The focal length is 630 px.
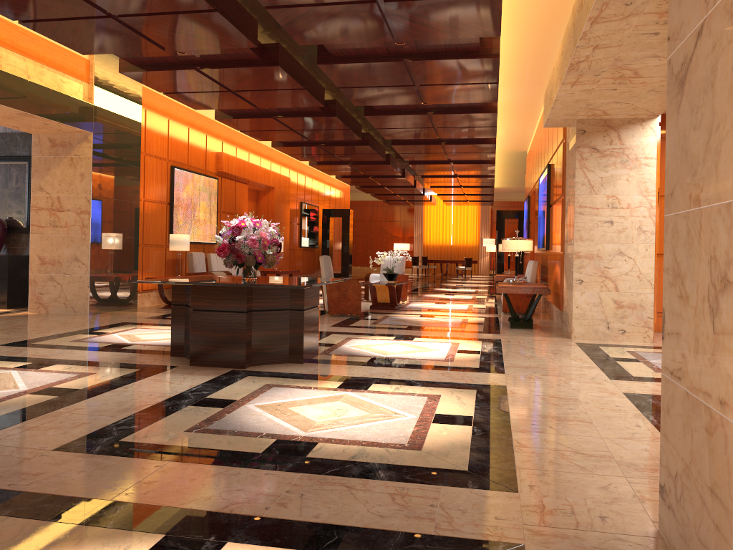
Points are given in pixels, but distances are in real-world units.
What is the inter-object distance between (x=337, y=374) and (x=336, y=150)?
30.7 feet

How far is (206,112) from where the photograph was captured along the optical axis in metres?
13.5

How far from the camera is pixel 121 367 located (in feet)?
17.9

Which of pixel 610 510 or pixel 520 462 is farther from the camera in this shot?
pixel 520 462

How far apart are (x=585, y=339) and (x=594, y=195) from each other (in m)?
1.77

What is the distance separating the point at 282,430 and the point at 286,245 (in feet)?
48.7

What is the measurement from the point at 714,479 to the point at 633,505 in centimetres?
91

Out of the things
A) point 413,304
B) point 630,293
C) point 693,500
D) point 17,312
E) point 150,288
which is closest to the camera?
point 693,500

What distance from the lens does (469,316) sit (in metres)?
10.6

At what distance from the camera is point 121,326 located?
8210 mm

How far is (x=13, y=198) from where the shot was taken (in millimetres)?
10947

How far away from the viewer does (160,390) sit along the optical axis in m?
4.59

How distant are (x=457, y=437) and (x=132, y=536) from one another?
188cm

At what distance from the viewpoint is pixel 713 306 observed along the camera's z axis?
187 cm

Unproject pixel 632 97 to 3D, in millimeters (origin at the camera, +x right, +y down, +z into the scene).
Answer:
(2821, -1618, 6728)

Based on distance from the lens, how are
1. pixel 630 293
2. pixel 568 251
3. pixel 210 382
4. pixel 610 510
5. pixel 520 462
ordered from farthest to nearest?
pixel 568 251 → pixel 630 293 → pixel 210 382 → pixel 520 462 → pixel 610 510

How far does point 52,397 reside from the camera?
170 inches

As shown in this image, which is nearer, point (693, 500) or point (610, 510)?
point (693, 500)

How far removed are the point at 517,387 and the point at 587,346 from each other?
2.65m

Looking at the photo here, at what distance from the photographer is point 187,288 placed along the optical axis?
5978 mm

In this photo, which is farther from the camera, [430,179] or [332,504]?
[430,179]

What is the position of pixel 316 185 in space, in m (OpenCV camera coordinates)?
(-1.71, -2.20, 21.85)

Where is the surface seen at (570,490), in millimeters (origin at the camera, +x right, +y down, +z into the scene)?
(899, 1061, 2792)
